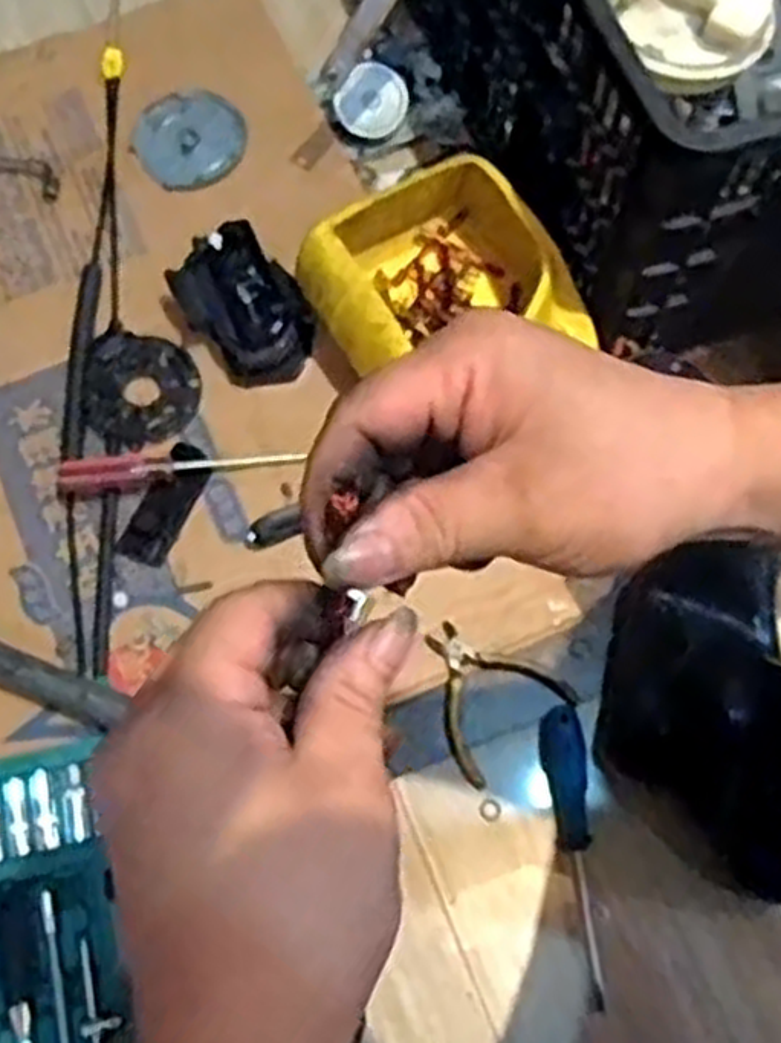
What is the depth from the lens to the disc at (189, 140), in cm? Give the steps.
Opposite edges: (131, 140), (248, 140)
Real size across the view: about 10.2 cm
Apparent size = 248 - 131 = 117 px
Focal length: about 1090 px
Distance from the camera = focal length * real size / apparent size = 1090 * 10.2 / 117 = 95.0 cm
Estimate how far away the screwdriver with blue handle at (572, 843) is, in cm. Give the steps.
Opposite edges: (557, 706), (596, 1011)
Real size across the view: about 21.3 cm
Apparent size = sqrt((596 - 557)^2 + (1011 - 706)^2) = 307 px
Distance from the camera = focal length * real size / apparent size = 1090 * 21.3 / 307 = 75.6 cm
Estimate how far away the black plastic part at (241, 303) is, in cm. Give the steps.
Opposite edges: (193, 238), (301, 371)
Real size across the view: about 13.6 cm
Apparent size = sqrt((301 - 193)^2 + (371 - 238)^2) = 171 px
Distance from the camera = focal length * real size / apparent size = 1090 * 13.6 / 171 = 86.7 cm
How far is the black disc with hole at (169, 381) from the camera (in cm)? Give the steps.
Opposite edges: (115, 326), (115, 452)
Real size across the view: about 9.9 cm
Apparent size = 452 - 326 = 126 px
Distance from the camera = focal length * real size / apparent size = 1090 * 9.9 / 126 = 85.6 cm
